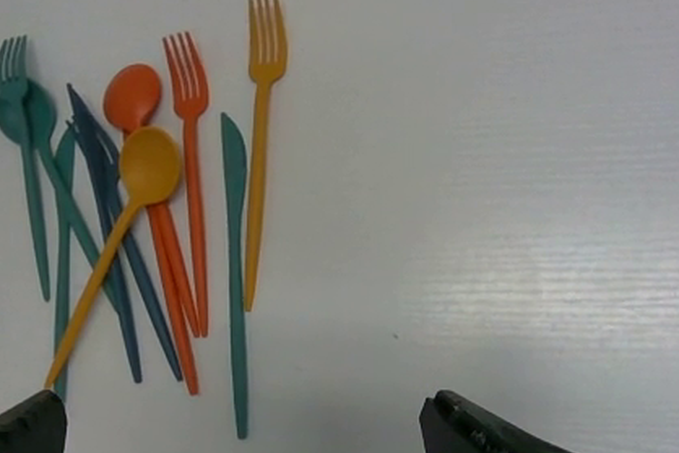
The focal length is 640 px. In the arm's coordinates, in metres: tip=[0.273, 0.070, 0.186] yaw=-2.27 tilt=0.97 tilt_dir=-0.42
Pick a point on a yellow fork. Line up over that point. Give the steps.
Yellow fork: at (267, 23)
Where the gripper would land: (387, 372)
Gap right in the image: about -0.062 m
Gap up in the image: about 0.198 m
Image right, in the arm's axes = (cos(yaw), sin(yaw)) = (cos(-2.27), sin(-2.27)) = (-0.644, -0.765)
Image up, in the arm's axes = (-sin(yaw), cos(yaw)) = (0.765, -0.644)
Move = gap right * image right + gap up * image up = -0.062 * (-0.644, -0.765) + 0.198 * (0.765, -0.644) = (0.191, -0.080) m
Target = tip + move = (0.273, 0.070) + (0.191, -0.080) = (0.464, -0.010) m
Length of the move = sqrt(0.191^2 + (-0.080)^2) = 0.207 m
Lined up before moving (within 0.02 m)? 0.207 >= 0.02, so no
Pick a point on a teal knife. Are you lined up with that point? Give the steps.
Teal knife: at (236, 267)
Where the gripper would land: (387, 372)
Gap right in the image: about -0.084 m
Gap up in the image: about 0.059 m
Image right, in the arm's axes = (cos(yaw), sin(yaw)) = (cos(-2.27), sin(-2.27)) = (-0.644, -0.765)
Image up, in the arm's axes = (-sin(yaw), cos(yaw)) = (0.765, -0.644)
Move = gap right * image right + gap up * image up = -0.084 * (-0.644, -0.765) + 0.059 * (0.765, -0.644) = (0.099, 0.026) m
Target = tip + move = (0.273, 0.070) + (0.099, 0.026) = (0.372, 0.096) m
Length of the move = sqrt(0.099^2 + 0.026^2) = 0.102 m
Lined up (within 0.02 m)? 0.102 >= 0.02, so no
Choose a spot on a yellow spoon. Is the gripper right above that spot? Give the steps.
Yellow spoon: at (150, 166)
Where the gripper would land: (387, 372)
Gap right in the image: about -0.130 m
Gap up in the image: about 0.118 m
Image right, in the arm's axes = (cos(yaw), sin(yaw)) = (cos(-2.27), sin(-2.27)) = (-0.644, -0.765)
Image up, in the arm's axes = (-sin(yaw), cos(yaw)) = (0.765, -0.644)
Move = gap right * image right + gap up * image up = -0.130 * (-0.644, -0.765) + 0.118 * (0.765, -0.644) = (0.174, 0.023) m
Target = tip + move = (0.273, 0.070) + (0.174, 0.023) = (0.447, 0.093) m
Length of the move = sqrt(0.174^2 + 0.023^2) = 0.176 m
Lined up (within 0.02 m)? 0.176 >= 0.02, so no
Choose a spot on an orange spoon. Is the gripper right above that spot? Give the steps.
Orange spoon: at (134, 91)
Where the gripper would land: (387, 372)
Gap right in the image: about -0.145 m
Gap up in the image: about 0.168 m
Image right, in the arm's axes = (cos(yaw), sin(yaw)) = (cos(-2.27), sin(-2.27)) = (-0.644, -0.765)
Image up, in the arm's axes = (-sin(yaw), cos(yaw)) = (0.765, -0.644)
Move = gap right * image right + gap up * image up = -0.145 * (-0.644, -0.765) + 0.168 * (0.765, -0.644) = (0.222, 0.003) m
Target = tip + move = (0.273, 0.070) + (0.222, 0.003) = (0.495, 0.073) m
Length of the move = sqrt(0.222^2 + 0.003^2) = 0.222 m
Lined up (within 0.02 m)? 0.222 >= 0.02, so no
